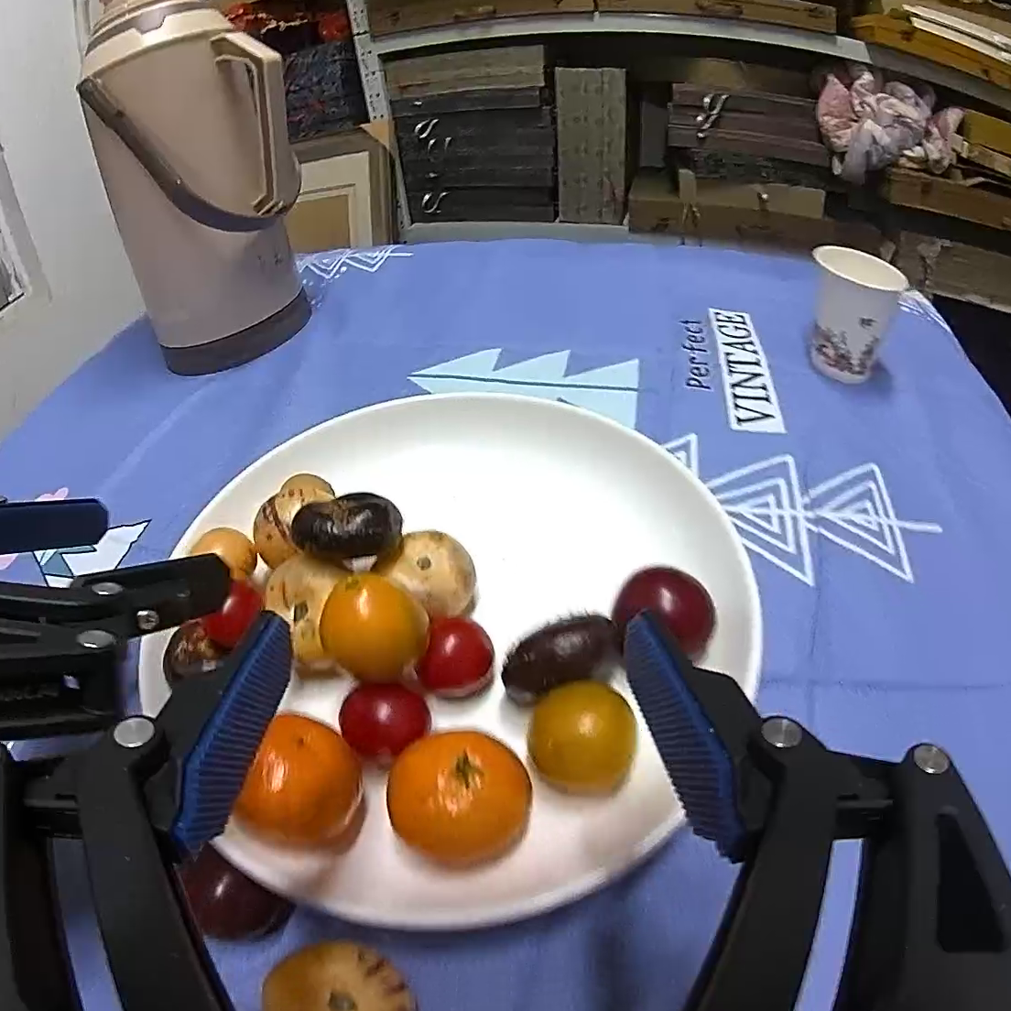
Operator: Ignore everything else; how wide is the smooth glossy orange tomato at pixel (375, 627)?
(A) 0.036 m
(B) 0.025 m
Robot: A
Operator: How long would a straight line from the white plate at pixel (559, 499) to the smooth glossy orange tomato at pixel (375, 627) be?
(A) 0.134 m
(B) 0.069 m
Robot: A
